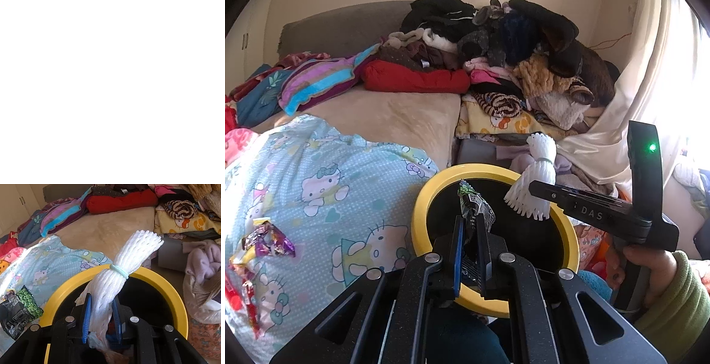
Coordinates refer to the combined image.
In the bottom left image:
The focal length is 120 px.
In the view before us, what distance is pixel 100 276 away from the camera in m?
0.116

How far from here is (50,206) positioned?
1.133m

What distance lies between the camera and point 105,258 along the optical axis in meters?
0.387

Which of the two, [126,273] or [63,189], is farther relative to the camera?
[63,189]

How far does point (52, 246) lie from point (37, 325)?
0.552 m

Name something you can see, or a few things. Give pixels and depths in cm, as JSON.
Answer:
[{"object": "bin", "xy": [116, 358], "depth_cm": 27.0}]

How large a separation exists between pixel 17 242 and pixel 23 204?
231.8 centimetres

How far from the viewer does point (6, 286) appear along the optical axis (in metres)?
0.389

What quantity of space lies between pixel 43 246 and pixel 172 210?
77.7 cm

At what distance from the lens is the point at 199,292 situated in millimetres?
293

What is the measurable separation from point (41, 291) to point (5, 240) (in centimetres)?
155.4

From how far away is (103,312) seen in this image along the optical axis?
0.105 m

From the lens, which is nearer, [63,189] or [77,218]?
[77,218]

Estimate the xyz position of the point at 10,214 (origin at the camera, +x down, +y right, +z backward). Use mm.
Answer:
(-1366, -2299, -1625)

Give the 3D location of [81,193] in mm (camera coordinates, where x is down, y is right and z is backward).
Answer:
(-1128, -393, -1293)

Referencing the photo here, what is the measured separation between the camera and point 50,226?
2.221 feet

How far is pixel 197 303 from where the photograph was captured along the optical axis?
285 millimetres

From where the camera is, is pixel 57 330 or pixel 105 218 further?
pixel 105 218
